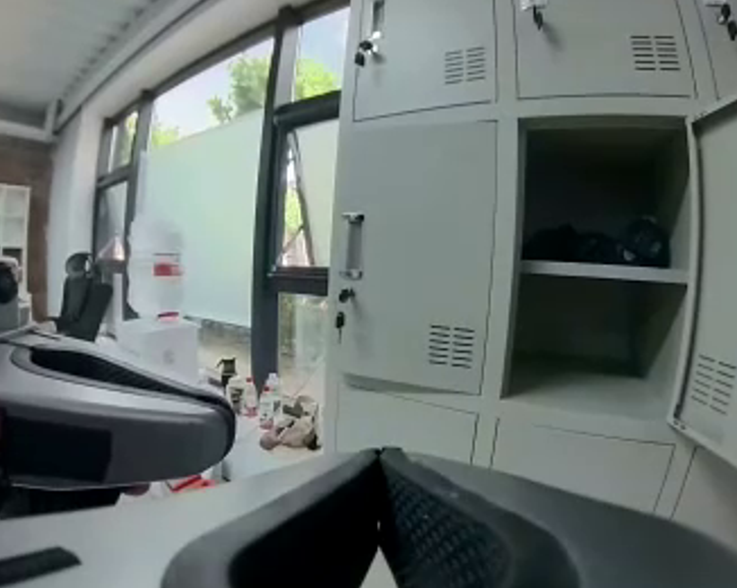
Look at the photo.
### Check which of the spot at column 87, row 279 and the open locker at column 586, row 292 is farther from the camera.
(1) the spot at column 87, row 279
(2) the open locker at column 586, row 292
(1)

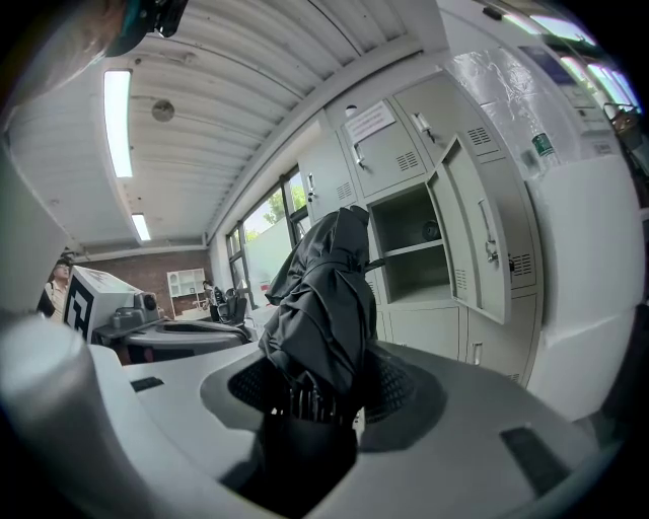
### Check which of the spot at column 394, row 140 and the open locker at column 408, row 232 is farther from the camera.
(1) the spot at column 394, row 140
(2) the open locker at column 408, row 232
(2)

